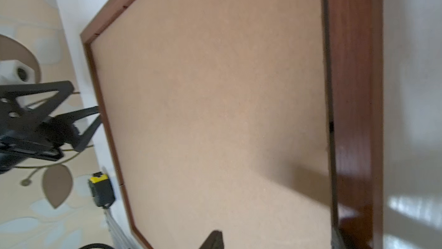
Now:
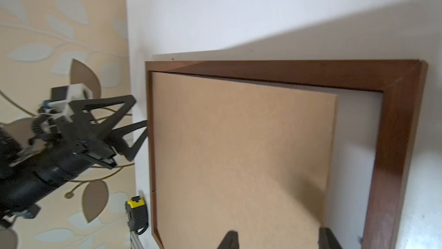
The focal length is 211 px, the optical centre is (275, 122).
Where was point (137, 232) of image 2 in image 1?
[105, 206]
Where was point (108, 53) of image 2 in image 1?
[40, 26]
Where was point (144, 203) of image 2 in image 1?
[106, 178]
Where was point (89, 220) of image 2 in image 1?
[55, 206]
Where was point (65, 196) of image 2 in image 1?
[21, 183]
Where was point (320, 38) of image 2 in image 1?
out of view
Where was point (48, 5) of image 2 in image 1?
out of view
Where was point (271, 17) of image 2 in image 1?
out of view
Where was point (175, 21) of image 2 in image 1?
out of view
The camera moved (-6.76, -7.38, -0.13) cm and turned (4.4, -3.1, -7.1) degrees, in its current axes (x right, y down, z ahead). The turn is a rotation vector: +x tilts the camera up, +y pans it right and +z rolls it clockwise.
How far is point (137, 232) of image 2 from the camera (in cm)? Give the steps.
Match in image 1: (105, 206)
Lens distortion: small, but non-square pixels can throw off triangulation
Estimated depth ≈ 52.5 cm
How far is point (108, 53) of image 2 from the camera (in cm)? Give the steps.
Match in image 1: (40, 26)
Lens distortion: small, but non-square pixels can throw off triangulation
Estimated depth ≈ 56.0 cm
